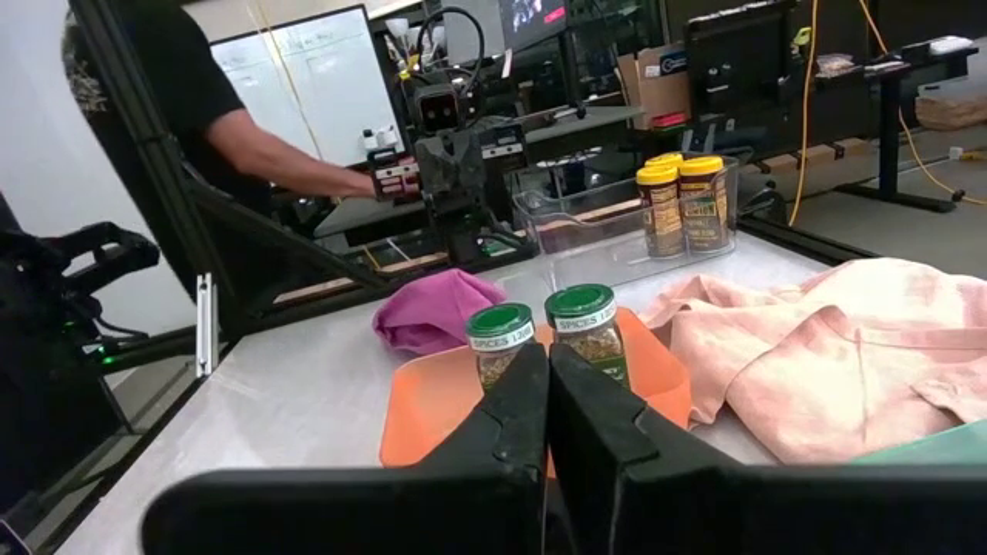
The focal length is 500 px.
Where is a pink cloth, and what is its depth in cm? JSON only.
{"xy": [420, 321], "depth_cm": 51.2}
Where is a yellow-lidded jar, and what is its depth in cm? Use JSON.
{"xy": [656, 176], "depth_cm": 59.5}
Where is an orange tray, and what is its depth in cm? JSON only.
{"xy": [437, 392], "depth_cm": 38.2}
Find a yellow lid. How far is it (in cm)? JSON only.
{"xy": [700, 167], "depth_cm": 58.5}
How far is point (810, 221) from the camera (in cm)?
277.9
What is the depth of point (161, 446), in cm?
49.9
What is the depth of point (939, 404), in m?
0.271
